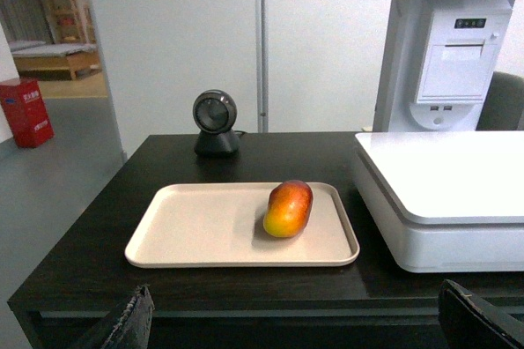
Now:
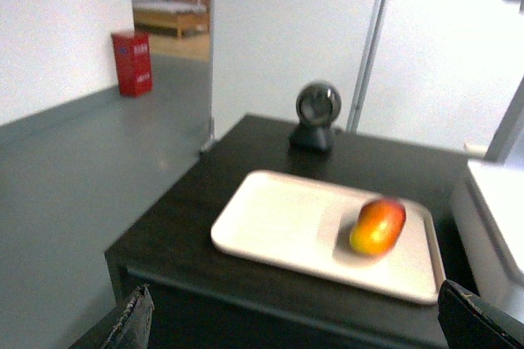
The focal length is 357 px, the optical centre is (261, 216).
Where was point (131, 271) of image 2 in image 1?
[45, 315]
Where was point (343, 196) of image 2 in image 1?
[253, 190]
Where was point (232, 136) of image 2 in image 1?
[136, 159]
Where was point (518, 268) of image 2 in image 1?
[407, 211]
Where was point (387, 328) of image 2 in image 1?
[313, 297]
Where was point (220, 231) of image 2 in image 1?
[134, 248]
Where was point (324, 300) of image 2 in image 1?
[250, 288]
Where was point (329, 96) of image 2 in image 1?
[222, 100]
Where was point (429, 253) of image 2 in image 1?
[340, 222]
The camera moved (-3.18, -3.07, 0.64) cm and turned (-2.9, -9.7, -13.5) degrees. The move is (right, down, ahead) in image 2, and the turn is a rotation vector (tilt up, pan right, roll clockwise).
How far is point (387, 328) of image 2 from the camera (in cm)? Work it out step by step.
In image 1: (313, 297)
Lens distortion: small
With the camera's turn undone = (313, 297) rotated by (2.9, 9.7, 13.5) degrees = (356, 298)
Shift in x = 356 − 387 = -31 px
Pixels from centre = 356 − 261 = 95 px
Depth = (focal length × move right − pixels from centre × move ahead) ÷ shift = (357 × (-3.18) − 95 × 0.64) ÷ (-31) = (-1135.26 − 60.8) ÷ (-31) = -1196.06 ÷ (-31) = 38.6 cm
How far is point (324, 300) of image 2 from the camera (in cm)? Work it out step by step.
In image 1: (250, 288)
Lens distortion: small
With the camera's turn undone = (250, 288) rotated by (2.9, 9.7, 13.5) degrees = (296, 272)
Shift in x = 296 − 324 = -28 px
Pixels from centre = 296 − 261 = 35 px
Depth = (focal length × move right − pixels from centre × move ahead) ÷ shift = (357 × (-3.18) − 35 × 0.64) ÷ (-28) = (-1135.26 − 22.4) ÷ (-28) = -1157.66 ÷ (-28) = 41.3 cm
